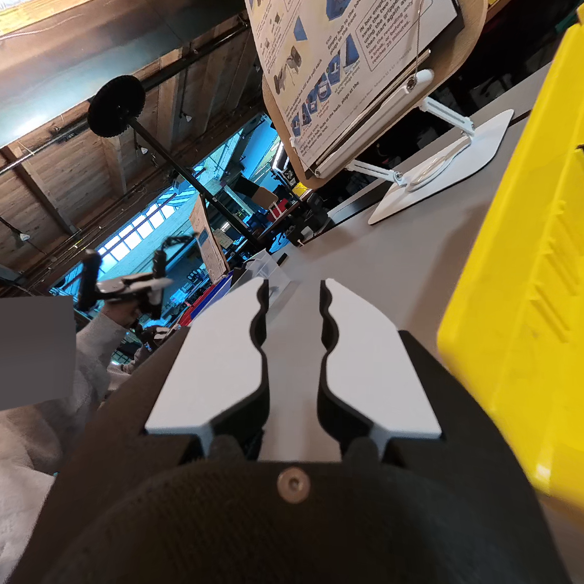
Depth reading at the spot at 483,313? 84 mm
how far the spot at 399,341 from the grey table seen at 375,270 306 mm
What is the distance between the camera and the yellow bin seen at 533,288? 96 mm
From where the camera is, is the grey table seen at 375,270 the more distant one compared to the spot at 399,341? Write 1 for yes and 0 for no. 1
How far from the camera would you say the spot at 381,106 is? 353 mm
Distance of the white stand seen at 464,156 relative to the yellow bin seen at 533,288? 417 mm
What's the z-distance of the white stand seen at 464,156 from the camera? 415 mm
